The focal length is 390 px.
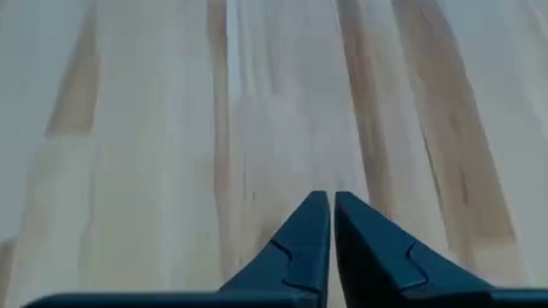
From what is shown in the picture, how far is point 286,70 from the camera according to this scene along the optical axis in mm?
287

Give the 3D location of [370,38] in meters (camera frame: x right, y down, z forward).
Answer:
(0.074, -0.089, 0.294)

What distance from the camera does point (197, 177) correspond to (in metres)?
0.260

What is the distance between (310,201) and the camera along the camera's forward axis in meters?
0.098

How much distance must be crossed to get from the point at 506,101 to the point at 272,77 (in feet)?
0.558

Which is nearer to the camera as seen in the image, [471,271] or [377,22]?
[471,271]

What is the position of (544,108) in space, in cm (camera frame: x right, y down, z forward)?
(19.5, -3.3, 26.8)

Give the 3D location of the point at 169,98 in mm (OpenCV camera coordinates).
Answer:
(-74, -39, 281)

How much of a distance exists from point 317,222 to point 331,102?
0.202 metres

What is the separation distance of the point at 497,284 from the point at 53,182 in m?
0.284

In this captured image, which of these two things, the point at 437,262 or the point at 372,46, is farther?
the point at 372,46

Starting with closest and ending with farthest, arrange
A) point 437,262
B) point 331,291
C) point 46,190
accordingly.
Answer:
point 437,262
point 331,291
point 46,190

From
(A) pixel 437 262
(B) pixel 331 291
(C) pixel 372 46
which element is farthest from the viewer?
(C) pixel 372 46

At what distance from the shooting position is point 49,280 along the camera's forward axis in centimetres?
24.1

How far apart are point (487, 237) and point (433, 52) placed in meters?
0.139

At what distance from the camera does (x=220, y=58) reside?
292 mm

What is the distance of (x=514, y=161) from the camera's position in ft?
0.838

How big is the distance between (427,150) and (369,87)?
61 mm

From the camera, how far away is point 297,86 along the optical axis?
0.923ft

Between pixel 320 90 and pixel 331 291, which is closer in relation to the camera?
pixel 331 291

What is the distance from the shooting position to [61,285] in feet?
0.786

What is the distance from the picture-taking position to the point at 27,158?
26.9cm

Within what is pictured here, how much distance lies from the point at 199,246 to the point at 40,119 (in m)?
0.145
